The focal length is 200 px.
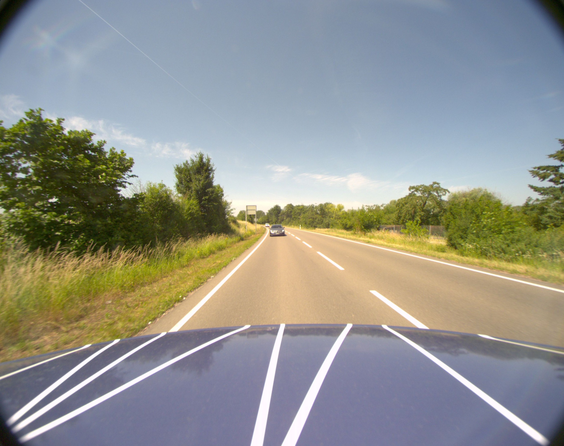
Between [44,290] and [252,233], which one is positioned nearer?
[44,290]

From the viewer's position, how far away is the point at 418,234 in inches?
531

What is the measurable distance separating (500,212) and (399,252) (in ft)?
17.1

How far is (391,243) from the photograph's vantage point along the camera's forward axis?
1473 centimetres

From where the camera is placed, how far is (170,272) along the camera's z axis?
7122 millimetres

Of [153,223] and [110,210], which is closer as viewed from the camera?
[110,210]

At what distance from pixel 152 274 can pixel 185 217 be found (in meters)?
8.31

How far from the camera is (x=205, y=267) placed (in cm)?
809

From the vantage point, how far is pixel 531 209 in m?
31.4

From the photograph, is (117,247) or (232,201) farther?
(232,201)

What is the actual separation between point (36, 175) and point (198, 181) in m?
11.6

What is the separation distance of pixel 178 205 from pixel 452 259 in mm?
15099

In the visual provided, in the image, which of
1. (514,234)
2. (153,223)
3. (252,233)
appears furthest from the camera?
(252,233)

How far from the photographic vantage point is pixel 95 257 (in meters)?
6.46

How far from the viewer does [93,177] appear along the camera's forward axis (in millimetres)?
6710

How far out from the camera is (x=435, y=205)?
25291 mm

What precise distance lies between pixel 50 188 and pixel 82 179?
1.31m

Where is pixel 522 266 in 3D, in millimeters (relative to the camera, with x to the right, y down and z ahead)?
(8030, 1367, 6636)

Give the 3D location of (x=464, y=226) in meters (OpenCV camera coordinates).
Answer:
(9.26, 0.06, 10.11)

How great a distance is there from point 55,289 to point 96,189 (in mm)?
4033

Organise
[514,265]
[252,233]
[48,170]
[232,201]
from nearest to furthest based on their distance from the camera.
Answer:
[48,170] < [514,265] < [232,201] < [252,233]

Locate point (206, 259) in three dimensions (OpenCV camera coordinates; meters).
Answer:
(-3.96, 1.79, 10.21)

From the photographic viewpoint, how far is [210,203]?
1839 cm
